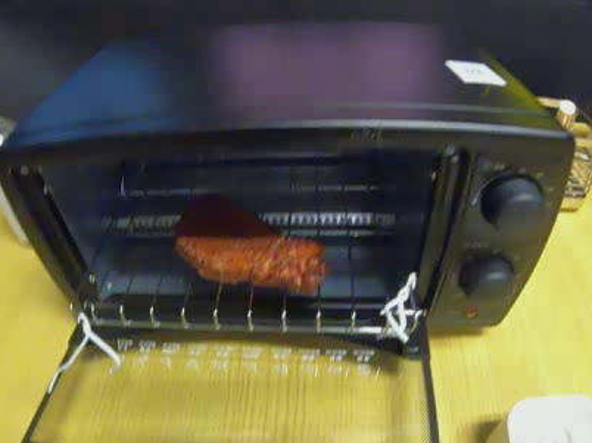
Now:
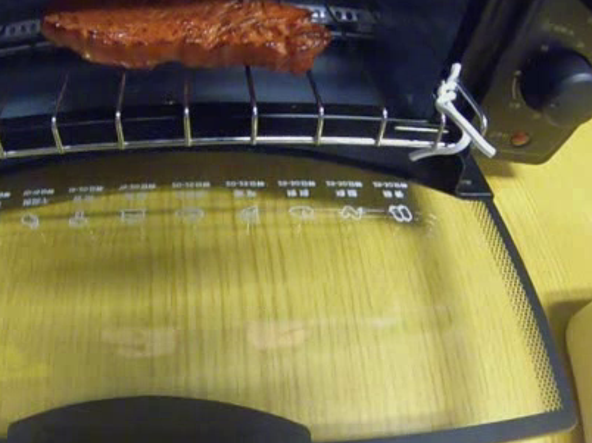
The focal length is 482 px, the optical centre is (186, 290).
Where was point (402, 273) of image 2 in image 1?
[376, 402]
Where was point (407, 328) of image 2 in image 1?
[372, 434]
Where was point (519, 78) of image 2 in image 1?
[456, 277]
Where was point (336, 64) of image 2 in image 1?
[364, 253]
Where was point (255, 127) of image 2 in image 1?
[294, 316]
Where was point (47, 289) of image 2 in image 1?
[171, 397]
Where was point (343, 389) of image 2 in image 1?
out of view
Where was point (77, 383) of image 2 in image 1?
out of view
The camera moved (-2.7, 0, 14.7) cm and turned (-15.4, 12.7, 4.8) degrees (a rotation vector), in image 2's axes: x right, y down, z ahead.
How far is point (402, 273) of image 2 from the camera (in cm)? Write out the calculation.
Same point in image 1: (376, 402)
Lens distortion: too large to triangulate
Depth: about 17.9 cm
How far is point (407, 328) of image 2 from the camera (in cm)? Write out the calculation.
Same point in image 1: (372, 434)
Lens distortion: too large to triangulate
Depth: about 16.8 cm
